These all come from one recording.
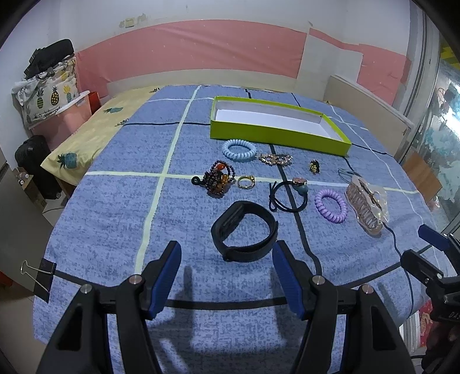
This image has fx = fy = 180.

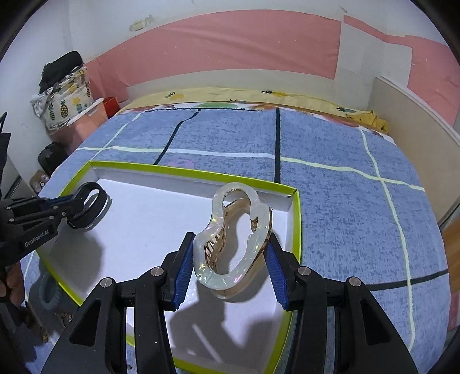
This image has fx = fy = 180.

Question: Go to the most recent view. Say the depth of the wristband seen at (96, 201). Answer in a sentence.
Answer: In camera coordinates, the wristband seen at (96, 201) has a depth of 0.16 m.

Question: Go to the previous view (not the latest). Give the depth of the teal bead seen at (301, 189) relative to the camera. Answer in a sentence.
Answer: The distance between the lens and the teal bead seen at (301, 189) is 0.22 m.

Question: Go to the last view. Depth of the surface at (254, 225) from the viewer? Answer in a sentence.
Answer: The surface at (254, 225) sits 0.12 m from the camera.

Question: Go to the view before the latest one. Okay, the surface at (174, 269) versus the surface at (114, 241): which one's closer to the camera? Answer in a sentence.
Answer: Weighing the surface at (174, 269) against the surface at (114, 241) for camera distance, the nearer is the surface at (174, 269).

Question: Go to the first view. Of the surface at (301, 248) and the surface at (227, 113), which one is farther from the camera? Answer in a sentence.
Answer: Looking at the surface at (227, 113) and the surface at (301, 248), the one further back is the surface at (227, 113).

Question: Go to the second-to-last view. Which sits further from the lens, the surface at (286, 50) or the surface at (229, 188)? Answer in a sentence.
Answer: Between the surface at (286, 50) and the surface at (229, 188), the one that lies farther from the camera is the surface at (286, 50).

